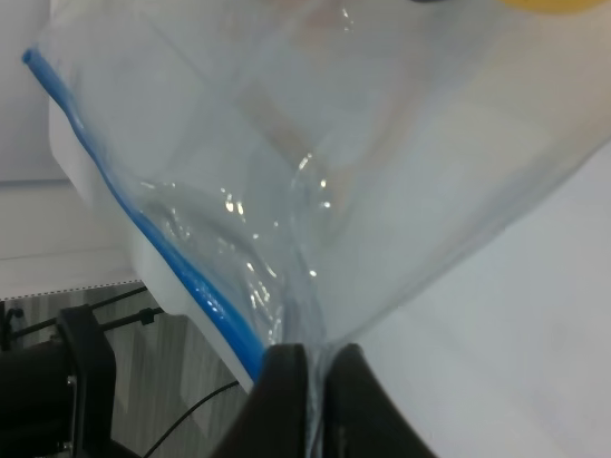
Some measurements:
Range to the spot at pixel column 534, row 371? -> 253 millimeters
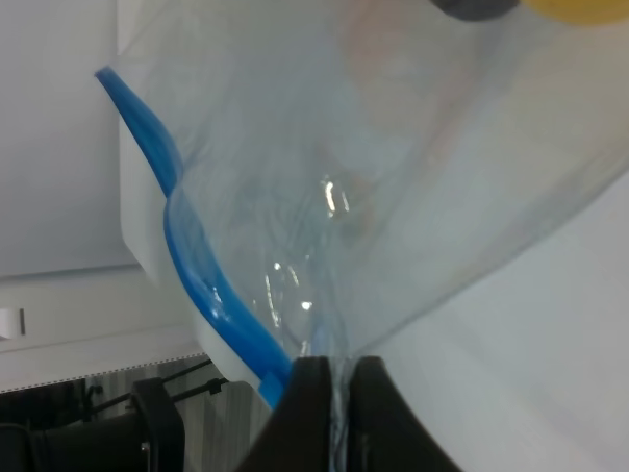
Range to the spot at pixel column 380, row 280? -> 347 millimeters
